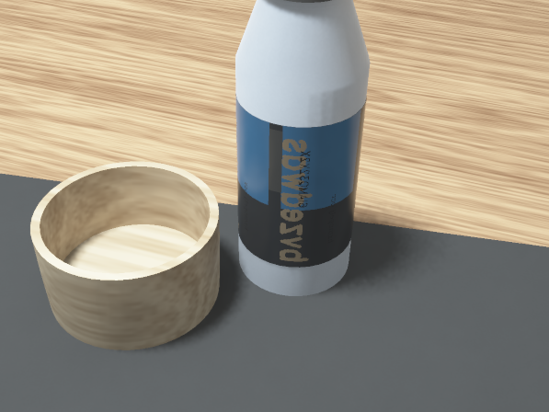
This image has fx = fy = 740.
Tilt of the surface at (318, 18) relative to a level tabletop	70 deg
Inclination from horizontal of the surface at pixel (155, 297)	89 deg
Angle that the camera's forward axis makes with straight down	51 deg
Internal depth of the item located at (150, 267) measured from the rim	1.1 inches
